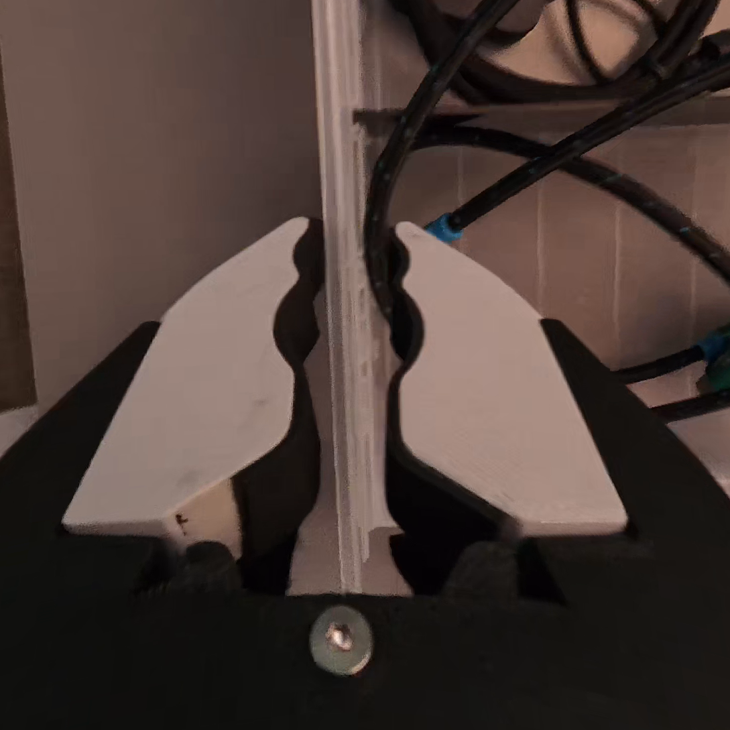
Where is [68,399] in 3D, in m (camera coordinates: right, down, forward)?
(-0.044, 0.004, 0.081)

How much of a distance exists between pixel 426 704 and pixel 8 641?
4.1cm

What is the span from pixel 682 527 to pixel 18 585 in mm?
74

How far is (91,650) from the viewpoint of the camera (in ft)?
0.180

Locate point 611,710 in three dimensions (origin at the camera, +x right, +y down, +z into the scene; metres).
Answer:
(0.021, 0.028, 0.052)

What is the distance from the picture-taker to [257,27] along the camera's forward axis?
0.200 meters

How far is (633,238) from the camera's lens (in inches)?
9.15

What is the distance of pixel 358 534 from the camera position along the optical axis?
165mm

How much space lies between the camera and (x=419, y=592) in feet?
0.922

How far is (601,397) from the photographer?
82 mm

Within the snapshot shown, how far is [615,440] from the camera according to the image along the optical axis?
77 mm

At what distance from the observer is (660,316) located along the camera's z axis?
24.5cm

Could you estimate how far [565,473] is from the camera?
7.3 centimetres

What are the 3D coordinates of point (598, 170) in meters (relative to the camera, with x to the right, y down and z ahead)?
(0.071, -0.060, 0.155)

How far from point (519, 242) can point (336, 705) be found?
0.211 meters
